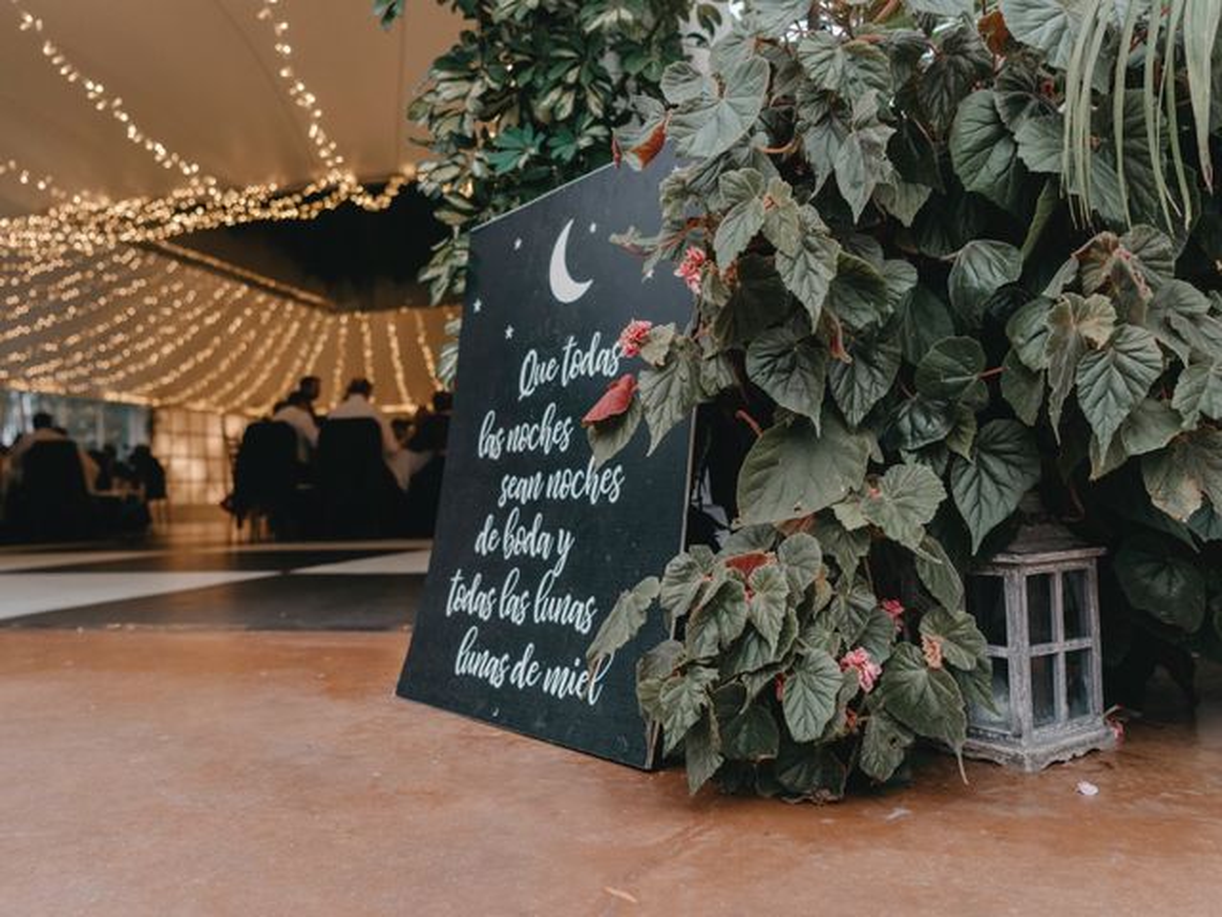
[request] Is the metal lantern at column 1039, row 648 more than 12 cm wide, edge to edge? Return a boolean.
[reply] true
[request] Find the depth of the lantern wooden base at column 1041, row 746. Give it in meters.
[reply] 2.416 m
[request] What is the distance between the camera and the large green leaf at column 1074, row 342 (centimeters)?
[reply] 214.9 cm
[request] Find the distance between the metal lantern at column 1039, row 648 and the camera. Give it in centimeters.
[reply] 242.2 cm
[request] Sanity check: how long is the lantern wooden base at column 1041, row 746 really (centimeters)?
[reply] 23.4 cm
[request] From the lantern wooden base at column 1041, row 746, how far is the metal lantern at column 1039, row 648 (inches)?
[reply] 5.9 in
